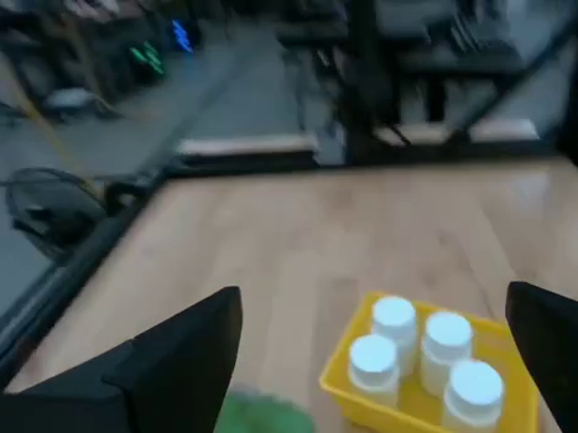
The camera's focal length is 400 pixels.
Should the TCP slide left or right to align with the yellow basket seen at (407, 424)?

Right

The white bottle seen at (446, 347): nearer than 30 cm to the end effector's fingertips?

Yep

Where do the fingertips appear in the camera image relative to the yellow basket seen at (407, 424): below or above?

Above

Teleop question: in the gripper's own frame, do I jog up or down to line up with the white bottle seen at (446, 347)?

Down

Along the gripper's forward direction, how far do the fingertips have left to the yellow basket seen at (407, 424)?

About 4.9 in

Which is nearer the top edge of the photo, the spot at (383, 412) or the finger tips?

The finger tips

